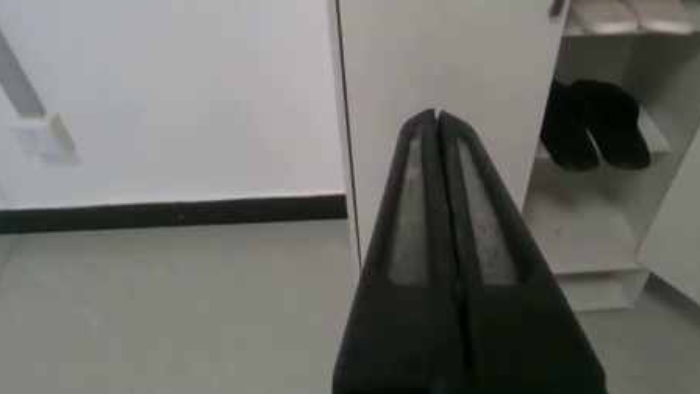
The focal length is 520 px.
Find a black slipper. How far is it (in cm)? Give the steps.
Pixel: (613, 107)
Edge pixels: (590, 134), (639, 109)
Size in the image = sqrt((639 - 590)^2 + (134 - 109)^2) = 55 px
Real size: about 7.4 cm
Depth = focal length * real size / size in the image = 520 * 7.4 / 55 = 70.0 cm
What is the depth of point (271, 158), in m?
0.857
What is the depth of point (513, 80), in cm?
50.1
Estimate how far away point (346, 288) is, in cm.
84.2
